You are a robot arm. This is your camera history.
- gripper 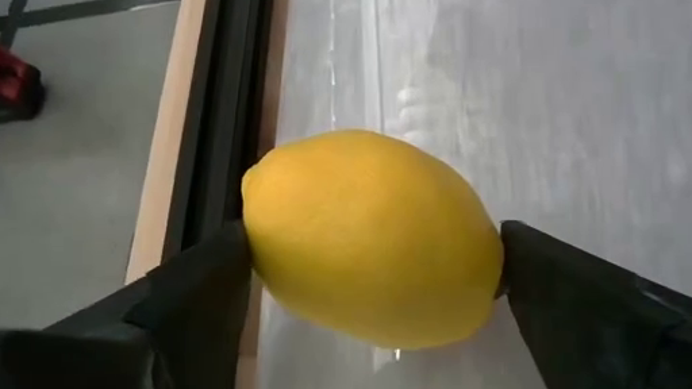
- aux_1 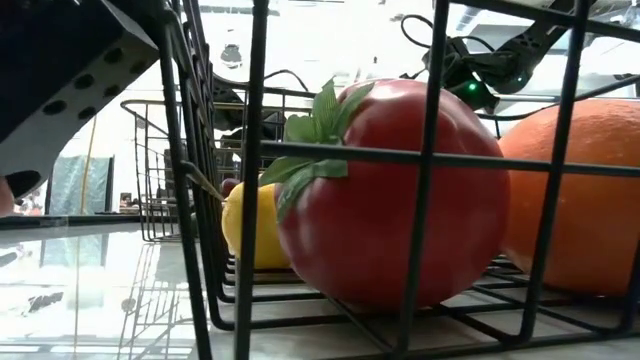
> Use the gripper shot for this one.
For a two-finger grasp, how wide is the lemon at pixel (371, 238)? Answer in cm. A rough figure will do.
approximately 6 centimetres
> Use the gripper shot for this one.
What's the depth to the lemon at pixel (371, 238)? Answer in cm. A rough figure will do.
approximately 9 centimetres
